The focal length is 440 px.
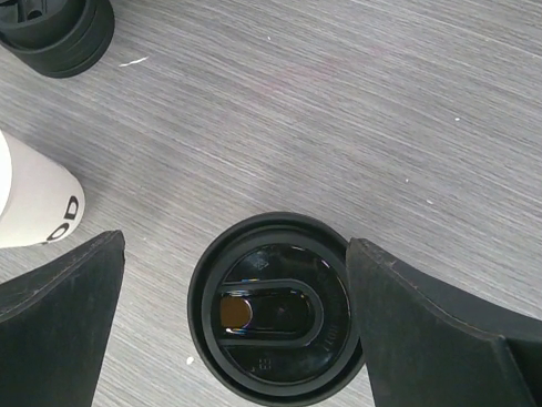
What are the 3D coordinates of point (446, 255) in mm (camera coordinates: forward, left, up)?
(310, -121, -36)

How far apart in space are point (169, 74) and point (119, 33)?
0.06 m

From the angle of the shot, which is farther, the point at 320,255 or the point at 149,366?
the point at 149,366

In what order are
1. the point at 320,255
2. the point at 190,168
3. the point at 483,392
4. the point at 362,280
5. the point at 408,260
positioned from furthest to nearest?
the point at 190,168
the point at 408,260
the point at 320,255
the point at 362,280
the point at 483,392

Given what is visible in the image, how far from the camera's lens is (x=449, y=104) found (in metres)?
0.32

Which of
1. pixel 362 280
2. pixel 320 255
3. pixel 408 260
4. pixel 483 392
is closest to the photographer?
pixel 483 392

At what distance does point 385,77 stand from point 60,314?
29.6 centimetres

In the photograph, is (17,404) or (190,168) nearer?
(17,404)

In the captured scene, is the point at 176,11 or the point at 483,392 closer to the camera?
the point at 483,392

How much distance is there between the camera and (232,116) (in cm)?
33.6

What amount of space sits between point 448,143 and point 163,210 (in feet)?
0.71

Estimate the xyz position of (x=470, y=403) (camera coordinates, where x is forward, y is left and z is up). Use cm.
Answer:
(7.2, -3.2, -3.2)

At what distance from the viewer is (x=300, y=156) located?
0.33 m

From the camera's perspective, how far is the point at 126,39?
0.35 meters

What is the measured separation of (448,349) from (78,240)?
314 mm

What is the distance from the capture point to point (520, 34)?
327mm

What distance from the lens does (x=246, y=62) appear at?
1.121ft

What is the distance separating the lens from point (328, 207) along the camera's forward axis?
1.052ft

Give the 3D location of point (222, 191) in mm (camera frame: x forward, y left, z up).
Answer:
(329, 37, 9)

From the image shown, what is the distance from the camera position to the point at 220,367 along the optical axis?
19.4cm

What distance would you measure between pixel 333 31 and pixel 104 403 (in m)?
0.33

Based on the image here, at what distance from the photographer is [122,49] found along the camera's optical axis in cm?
35.3

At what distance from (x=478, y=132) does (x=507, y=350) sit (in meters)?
0.29
